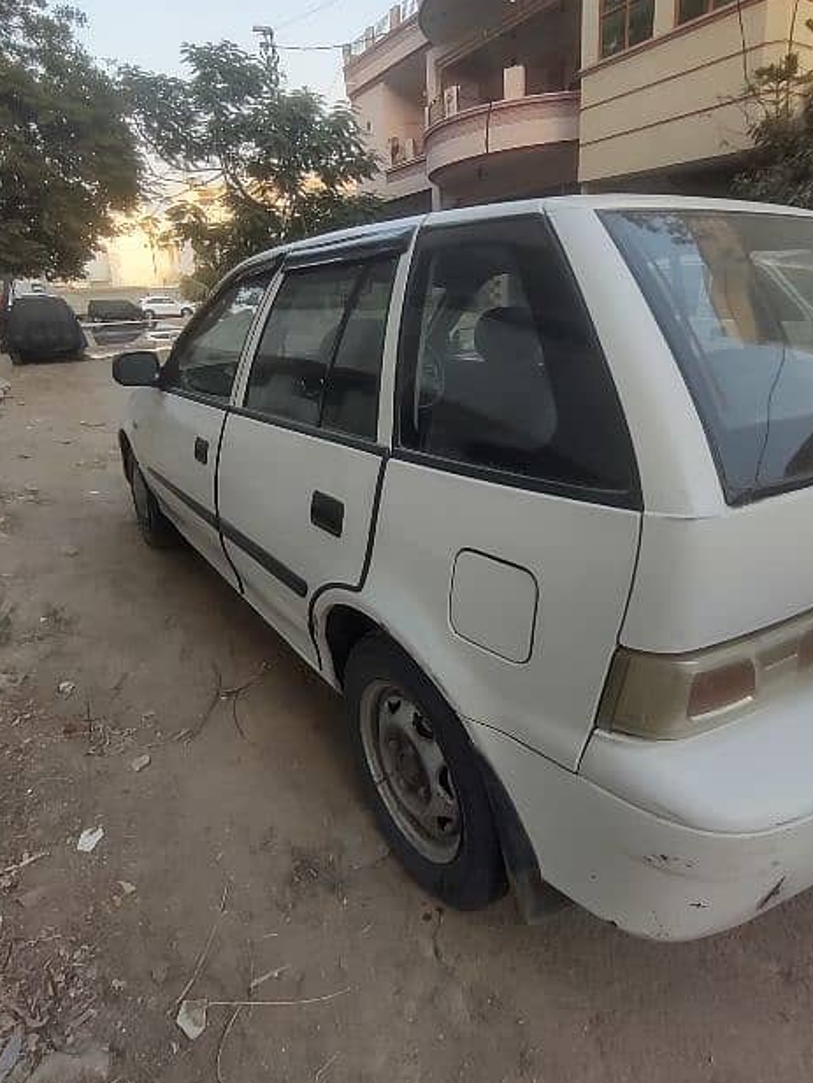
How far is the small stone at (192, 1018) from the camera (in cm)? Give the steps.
Edges: (191, 1000), (192, 1041)
Real size ~ 9.3 cm
Size in pixels = sqrt((192 - 191)**2 + (1041 - 1000)**2) = 41 px
Focal length ~ 690 px
Depth = focal length * real size / size in pixels = 690 * 9.3 / 41 = 156.5 cm
